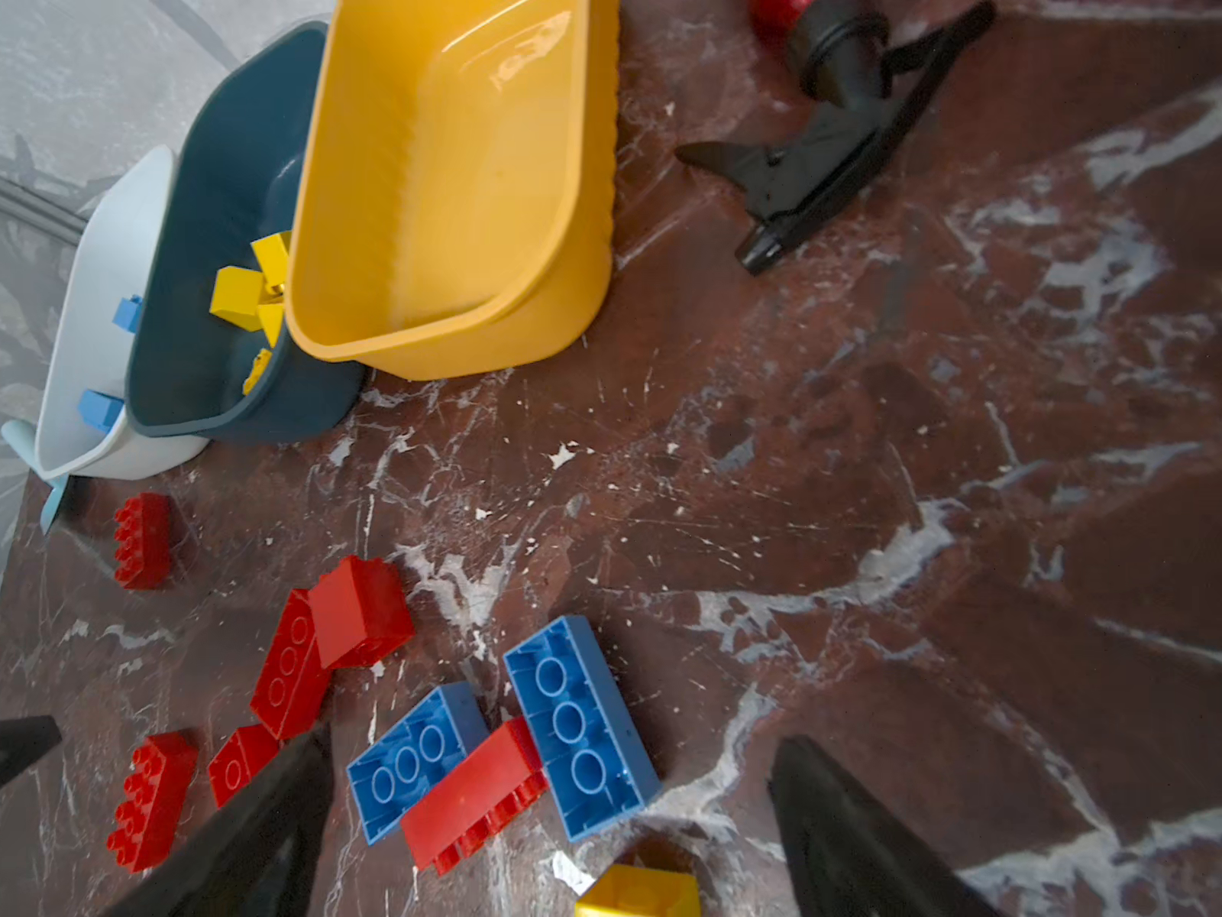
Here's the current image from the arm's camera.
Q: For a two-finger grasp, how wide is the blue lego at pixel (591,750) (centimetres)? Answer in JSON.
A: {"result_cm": 3.6}
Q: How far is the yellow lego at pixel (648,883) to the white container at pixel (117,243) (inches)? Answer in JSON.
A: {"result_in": 24.1}
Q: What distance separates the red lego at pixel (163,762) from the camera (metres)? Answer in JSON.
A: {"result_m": 0.315}
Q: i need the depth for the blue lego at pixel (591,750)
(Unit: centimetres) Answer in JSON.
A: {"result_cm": 18.1}
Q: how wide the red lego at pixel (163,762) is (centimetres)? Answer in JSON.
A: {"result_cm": 3.4}
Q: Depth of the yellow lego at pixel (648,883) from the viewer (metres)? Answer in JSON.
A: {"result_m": 0.172}
